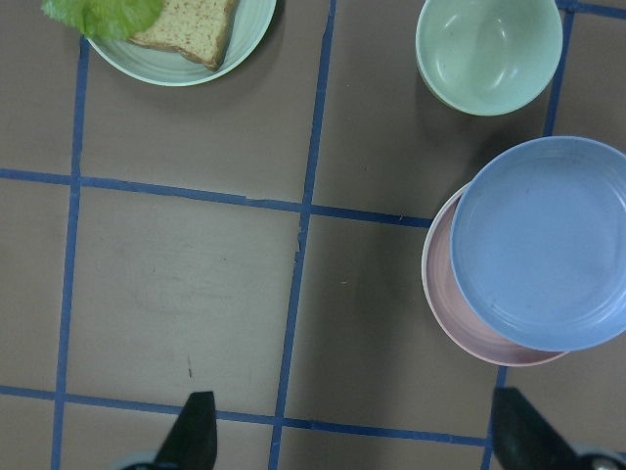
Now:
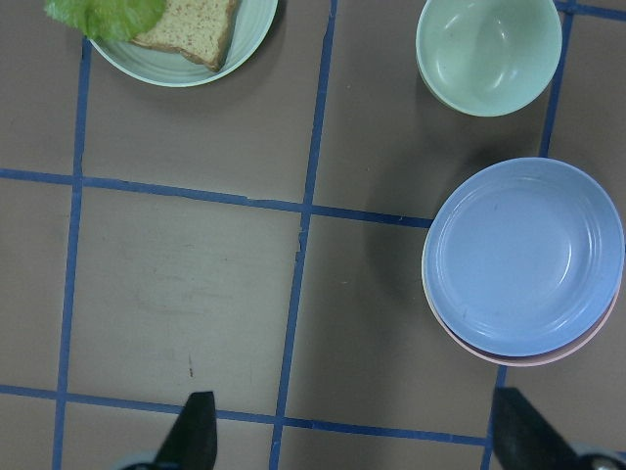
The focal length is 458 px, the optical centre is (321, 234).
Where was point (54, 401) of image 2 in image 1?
[53, 402]
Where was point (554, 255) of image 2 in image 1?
[554, 255]
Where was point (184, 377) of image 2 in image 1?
[183, 377]
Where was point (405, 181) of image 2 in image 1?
[405, 181]
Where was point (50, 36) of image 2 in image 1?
[47, 35]
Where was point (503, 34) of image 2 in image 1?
[503, 33]
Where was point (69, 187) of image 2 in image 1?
[68, 187]
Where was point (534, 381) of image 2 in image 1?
[535, 381]
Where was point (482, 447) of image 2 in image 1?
[482, 448]
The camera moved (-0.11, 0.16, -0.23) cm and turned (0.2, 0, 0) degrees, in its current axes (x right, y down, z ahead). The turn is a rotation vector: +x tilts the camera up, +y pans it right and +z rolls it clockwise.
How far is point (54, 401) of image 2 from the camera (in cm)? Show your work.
In image 1: (53, 402)
Lens distortion: small
Corrected for the turn = (53, 402) rotated by (-0.2, 0, 0) degrees = (53, 404)
Shift in y = 404 - 401 = 3 px, too small to triangulate
Estimated depth ≈ 51.8 cm
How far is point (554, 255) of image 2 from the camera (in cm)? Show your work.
In image 1: (554, 255)
Lens distortion: small
Corrected for the turn = (554, 255) rotated by (-0.2, 0, 0) degrees = (554, 257)
Shift in y = 257 - 255 = 2 px, too small to triangulate
Estimated depth ≈ 48.7 cm
